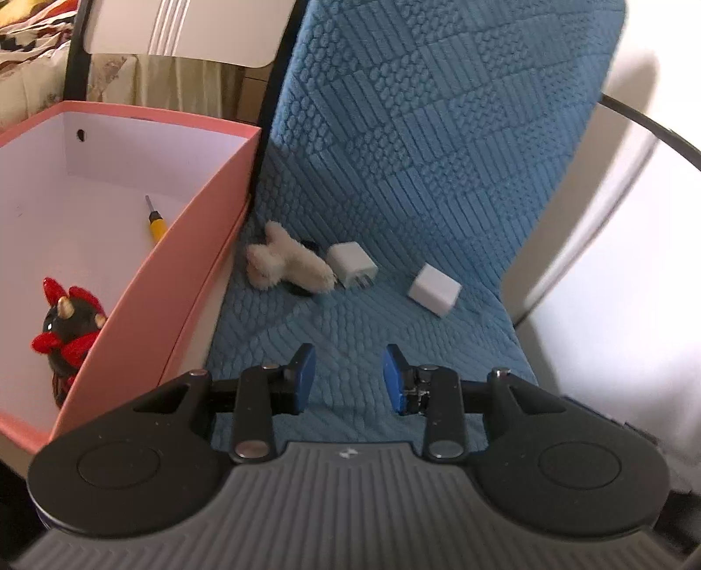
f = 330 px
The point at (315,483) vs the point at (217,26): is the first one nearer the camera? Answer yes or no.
Yes.
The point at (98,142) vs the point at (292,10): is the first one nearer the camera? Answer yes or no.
No.
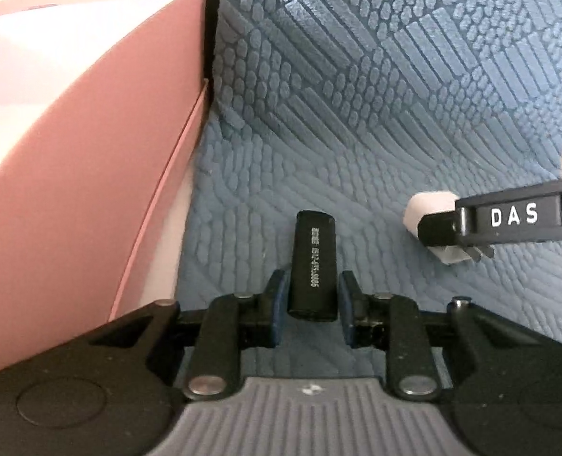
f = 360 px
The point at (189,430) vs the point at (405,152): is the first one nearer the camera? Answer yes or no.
Yes.
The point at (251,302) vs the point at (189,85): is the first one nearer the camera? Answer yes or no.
Yes.
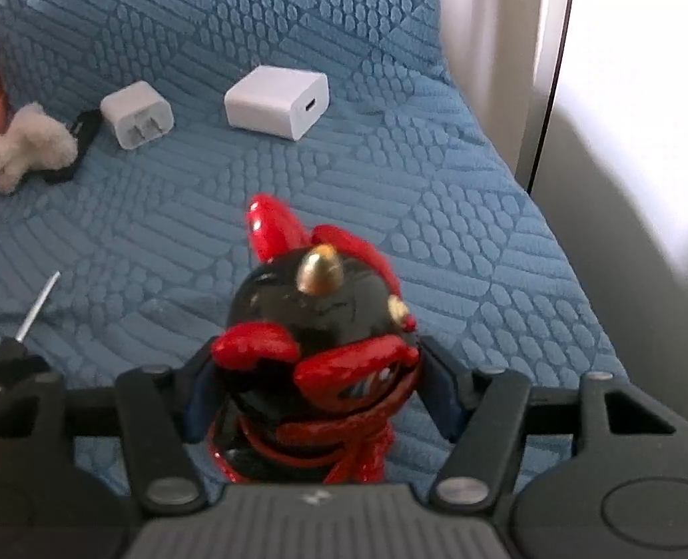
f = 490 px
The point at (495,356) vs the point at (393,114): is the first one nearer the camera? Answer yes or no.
Yes.
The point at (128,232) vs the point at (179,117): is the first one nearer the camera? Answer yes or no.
Yes.
